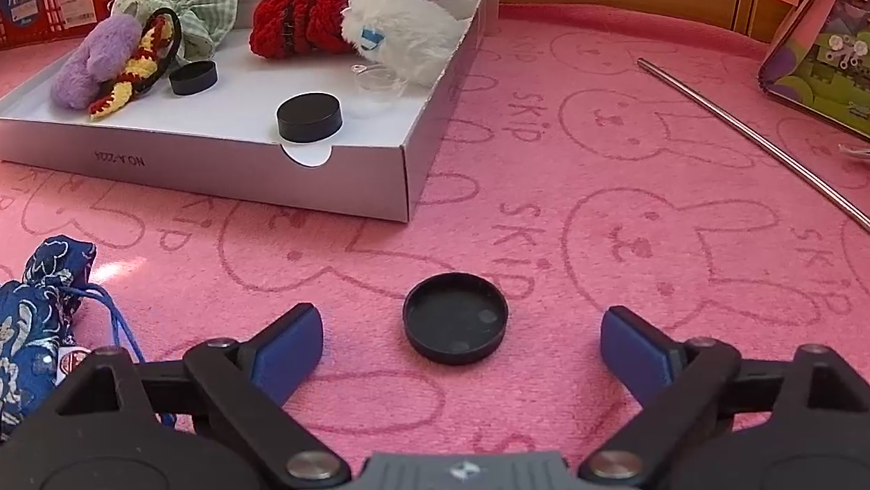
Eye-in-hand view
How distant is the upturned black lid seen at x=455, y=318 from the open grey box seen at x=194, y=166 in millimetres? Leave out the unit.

130

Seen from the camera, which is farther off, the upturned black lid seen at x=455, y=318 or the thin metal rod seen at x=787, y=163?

thin metal rod

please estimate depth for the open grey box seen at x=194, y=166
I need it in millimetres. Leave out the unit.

200

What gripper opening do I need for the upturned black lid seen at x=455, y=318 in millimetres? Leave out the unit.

33

